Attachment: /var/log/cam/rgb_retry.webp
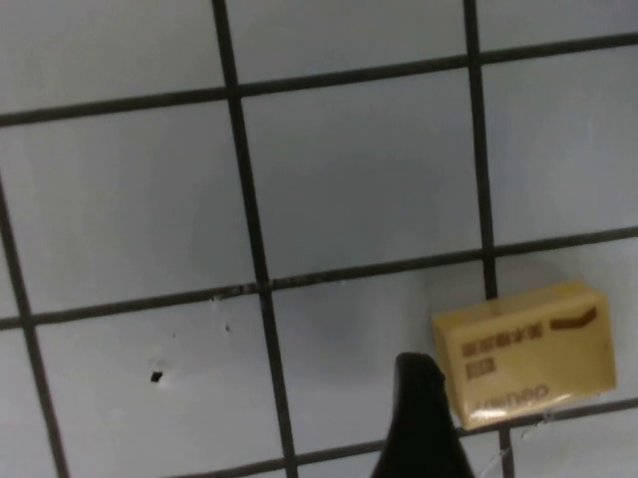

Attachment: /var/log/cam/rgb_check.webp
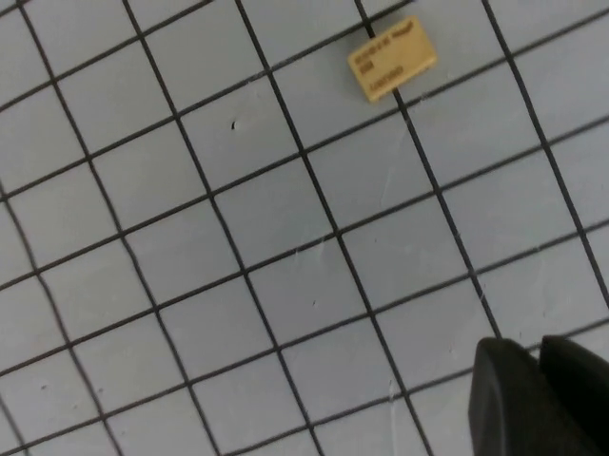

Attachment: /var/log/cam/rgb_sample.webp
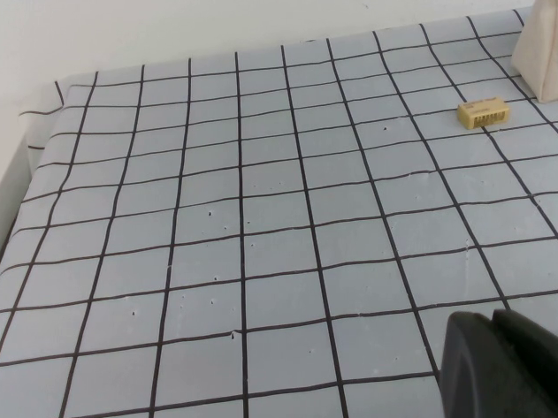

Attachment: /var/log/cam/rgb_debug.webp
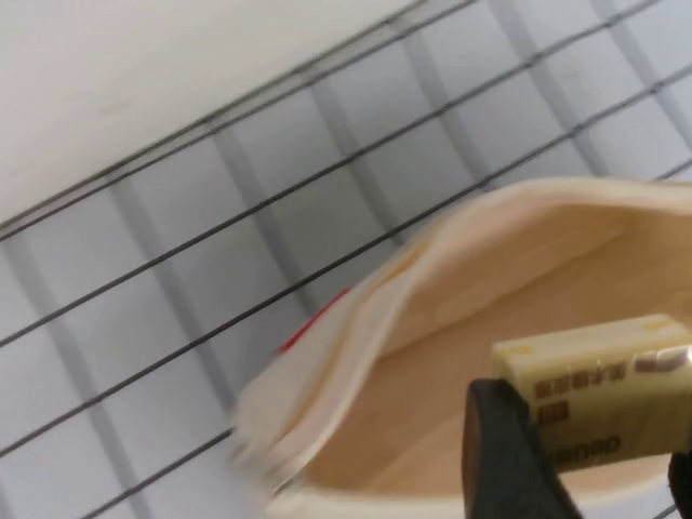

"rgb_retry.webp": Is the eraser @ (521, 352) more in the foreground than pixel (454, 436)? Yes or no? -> no
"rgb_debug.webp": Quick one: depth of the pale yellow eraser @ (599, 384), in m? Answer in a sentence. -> That's 0.111 metres.
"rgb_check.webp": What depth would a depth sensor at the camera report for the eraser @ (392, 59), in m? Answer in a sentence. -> I'd estimate 0.265 metres.
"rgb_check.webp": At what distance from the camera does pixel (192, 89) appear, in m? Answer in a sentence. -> That's 0.288 metres.
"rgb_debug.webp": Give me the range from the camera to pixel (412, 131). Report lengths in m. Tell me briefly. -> Depth: 0.318 metres.
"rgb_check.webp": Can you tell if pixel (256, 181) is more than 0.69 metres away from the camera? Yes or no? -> no
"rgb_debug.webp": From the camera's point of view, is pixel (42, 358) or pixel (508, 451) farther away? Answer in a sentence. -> I'd go with pixel (42, 358).
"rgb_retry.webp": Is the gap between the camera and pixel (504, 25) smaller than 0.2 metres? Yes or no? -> yes
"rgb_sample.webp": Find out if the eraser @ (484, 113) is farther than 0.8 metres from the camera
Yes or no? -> no
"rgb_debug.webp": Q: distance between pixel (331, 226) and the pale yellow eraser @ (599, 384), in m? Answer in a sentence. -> It comes to 0.205 metres.
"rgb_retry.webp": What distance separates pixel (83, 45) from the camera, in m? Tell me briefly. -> 0.131 metres.
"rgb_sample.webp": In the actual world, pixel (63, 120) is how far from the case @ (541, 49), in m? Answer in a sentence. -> I'd say 0.423 metres.
